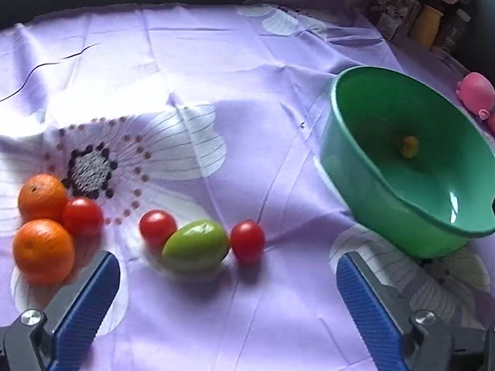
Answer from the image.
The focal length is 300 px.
Determine the bigger item in real life: the red tomato at <248, 239> or the green tomato at <196, 246>.
[1] the green tomato
[2] the red tomato
1
In the photo, is the green bowl at <429, 201> further right or further left than the red tomato at <248, 239>?
[1] left
[2] right
2
To reach the green bowl at <429, 201>, which way would the green tomato at <196, 246> need to slide across the image, right or left?
[1] left
[2] right
2
